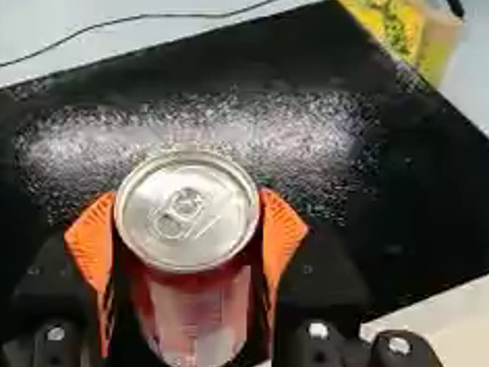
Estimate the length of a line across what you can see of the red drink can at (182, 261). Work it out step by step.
True span ≈ 4.1 cm
Opposite edges: (135, 261), (251, 261)
Span in the image = 251 - 135 = 116 px
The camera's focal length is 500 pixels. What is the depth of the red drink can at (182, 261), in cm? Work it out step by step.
Distance from the camera = focal length × true span / span in the image = 500 × 4.1 / 116 = 17.7 cm
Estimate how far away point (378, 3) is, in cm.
158.3
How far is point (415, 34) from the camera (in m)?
1.474
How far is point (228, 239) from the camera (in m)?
0.172
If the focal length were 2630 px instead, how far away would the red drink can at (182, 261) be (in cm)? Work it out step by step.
Distance from the camera = focal length × true span / span in the image = 2630 × 4.1 / 116 = 93.0 cm
